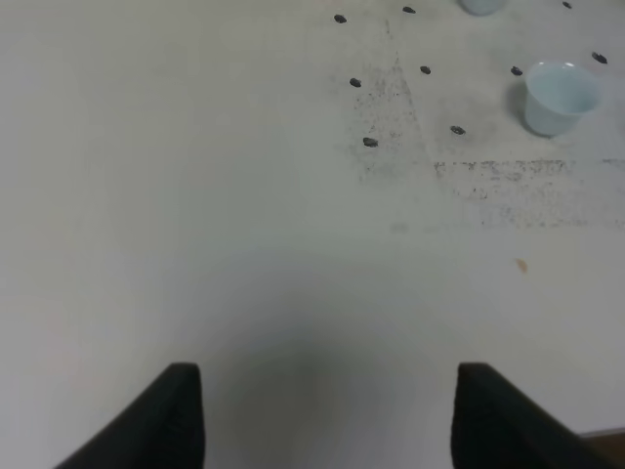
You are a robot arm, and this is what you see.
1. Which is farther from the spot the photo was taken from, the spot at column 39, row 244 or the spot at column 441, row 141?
Farther: the spot at column 441, row 141
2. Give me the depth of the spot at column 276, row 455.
Approximately 30.3 cm.
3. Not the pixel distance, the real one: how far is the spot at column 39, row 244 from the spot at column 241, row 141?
About 14.7 cm, straight-line.
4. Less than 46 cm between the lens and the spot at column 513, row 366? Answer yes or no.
Yes
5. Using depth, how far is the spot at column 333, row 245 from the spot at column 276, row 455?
Looks like 13.2 cm.
